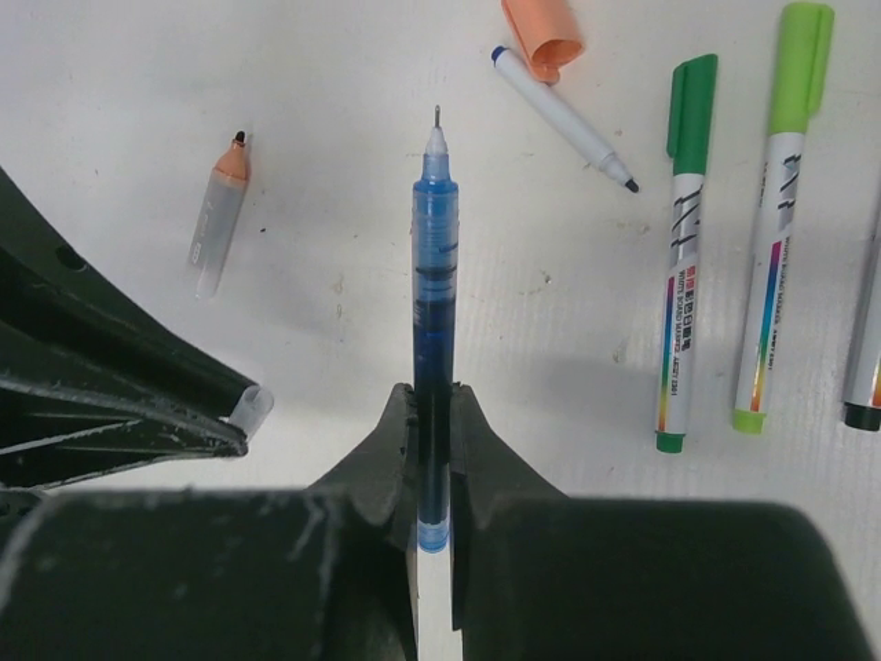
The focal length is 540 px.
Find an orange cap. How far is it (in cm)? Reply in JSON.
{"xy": [543, 24], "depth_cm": 20.2}
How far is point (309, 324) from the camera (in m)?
0.29
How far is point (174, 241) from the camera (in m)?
0.36
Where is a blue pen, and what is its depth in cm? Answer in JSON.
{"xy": [435, 192], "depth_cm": 10.3}
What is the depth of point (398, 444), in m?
0.10
